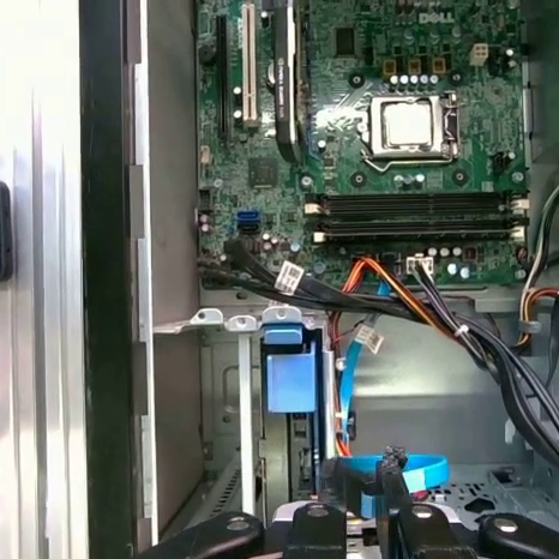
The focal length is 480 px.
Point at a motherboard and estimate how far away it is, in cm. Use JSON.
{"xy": [362, 132], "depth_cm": 35.3}
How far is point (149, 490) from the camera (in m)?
0.20
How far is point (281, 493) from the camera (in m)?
0.22
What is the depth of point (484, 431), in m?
0.37
